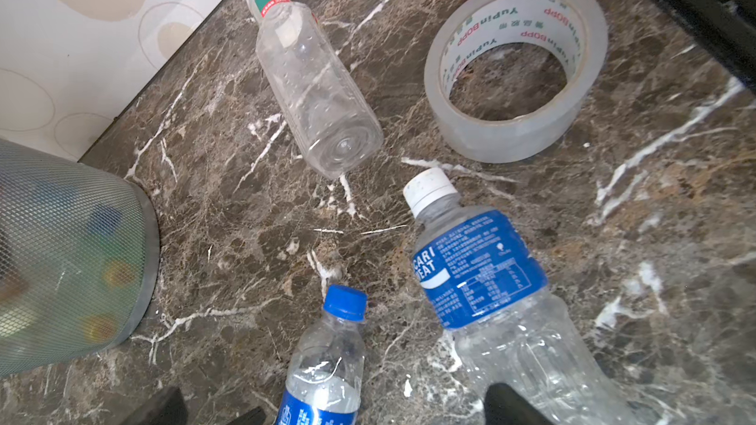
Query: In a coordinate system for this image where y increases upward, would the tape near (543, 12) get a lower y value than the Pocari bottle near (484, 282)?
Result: no
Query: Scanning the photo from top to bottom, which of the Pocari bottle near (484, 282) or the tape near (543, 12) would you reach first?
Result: the tape
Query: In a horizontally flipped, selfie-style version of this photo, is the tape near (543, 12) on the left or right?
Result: left
